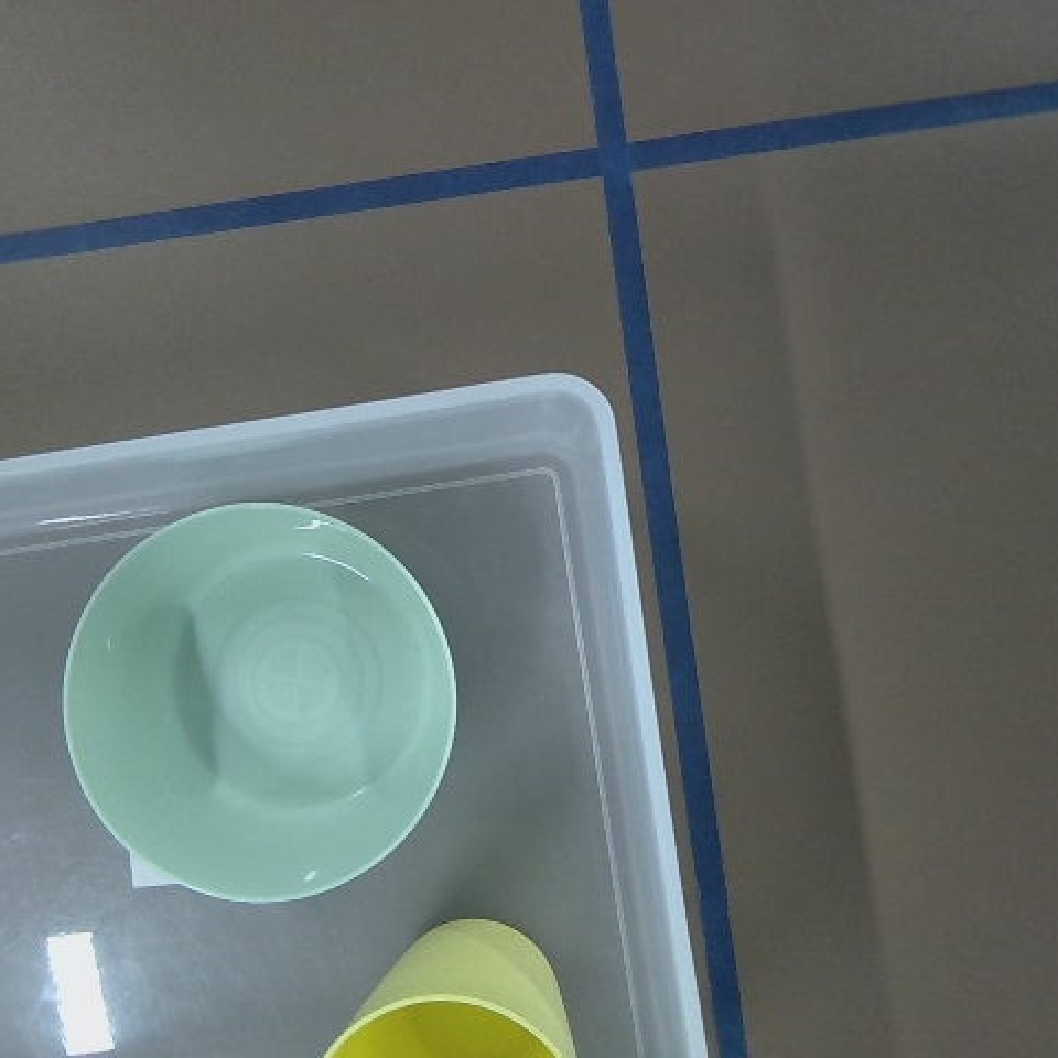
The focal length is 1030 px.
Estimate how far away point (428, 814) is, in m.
0.347
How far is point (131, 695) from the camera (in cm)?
33.4
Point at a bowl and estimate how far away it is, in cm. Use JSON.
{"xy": [258, 704], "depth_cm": 34.7}
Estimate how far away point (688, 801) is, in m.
0.345
